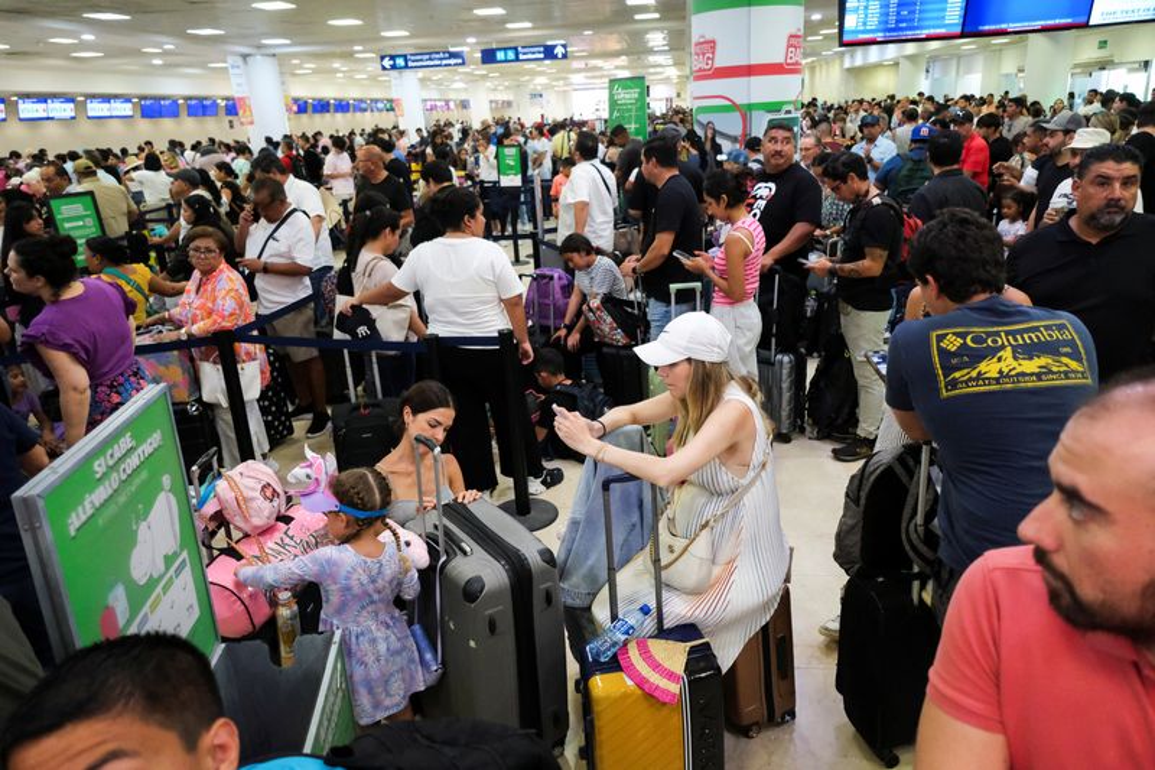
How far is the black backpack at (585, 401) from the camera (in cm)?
494.1
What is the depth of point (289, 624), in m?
2.701
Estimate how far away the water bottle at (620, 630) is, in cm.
247.3
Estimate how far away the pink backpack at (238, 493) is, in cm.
293.8
